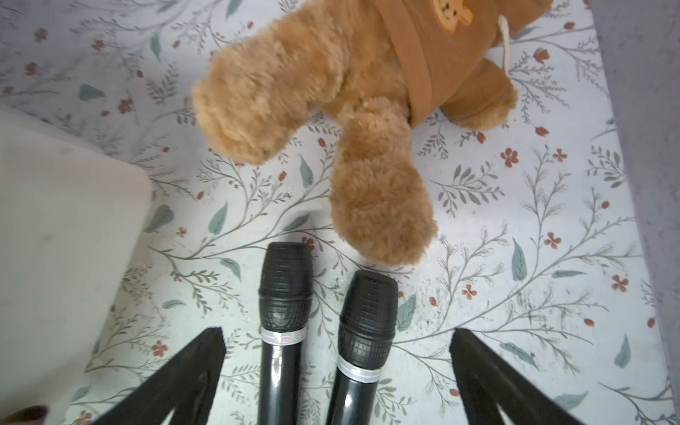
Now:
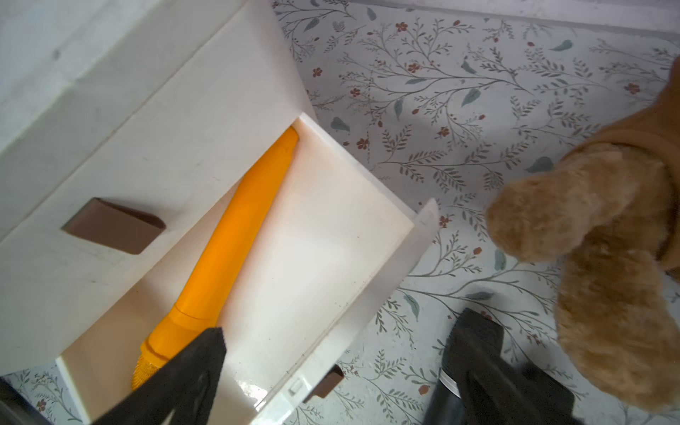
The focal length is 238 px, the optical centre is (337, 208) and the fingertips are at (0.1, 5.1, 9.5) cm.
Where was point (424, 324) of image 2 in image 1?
[248, 281]
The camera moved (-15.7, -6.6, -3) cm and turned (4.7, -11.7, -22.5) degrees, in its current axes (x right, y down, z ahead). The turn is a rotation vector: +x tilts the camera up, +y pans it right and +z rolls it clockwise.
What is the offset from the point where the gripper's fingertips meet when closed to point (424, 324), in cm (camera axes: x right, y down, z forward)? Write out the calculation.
Same point in image 1: (248, 281)
Lens distortion: small
With the camera's turn undone = (248, 281) rotated by (-4.7, 11.7, 22.5) degrees = (274, 268)
Disparity in x = 274 - 424 = -150 px
Pixels from centre = 274 - 337 = -63 px
Depth = (focal length × move right - pixels from centre × move ahead) / disparity = (238 × (-15.7) - (-63) × (-3)) / (-150) = (-3736.6 - 189) / (-150) = -3925.6 / (-150) = 26.2 cm
Right of the camera ≈ 9.6 cm
Down from the camera ≈ 11.9 cm
From the fingertips = (right, down, depth) - fingertips = (9.6, 11.9, 26.2) - (0.1, 5.1, 9.5) = (9.5, 6.8, 16.7) cm
Is that point where the fingertips would close? no
